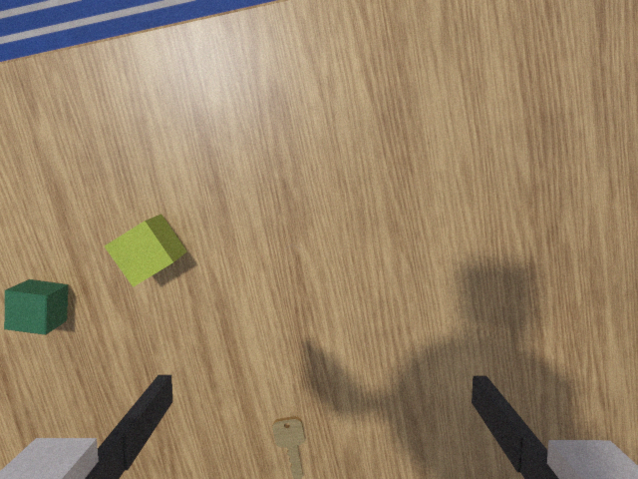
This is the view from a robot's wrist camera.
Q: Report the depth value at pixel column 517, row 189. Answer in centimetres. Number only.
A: 28.3
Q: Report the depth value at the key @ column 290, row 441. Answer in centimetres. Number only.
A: 31.2
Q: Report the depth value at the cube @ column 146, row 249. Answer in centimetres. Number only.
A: 26.0
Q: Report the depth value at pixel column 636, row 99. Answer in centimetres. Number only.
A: 27.3
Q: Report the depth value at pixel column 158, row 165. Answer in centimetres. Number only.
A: 27.9
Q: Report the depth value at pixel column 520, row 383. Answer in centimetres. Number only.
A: 30.8
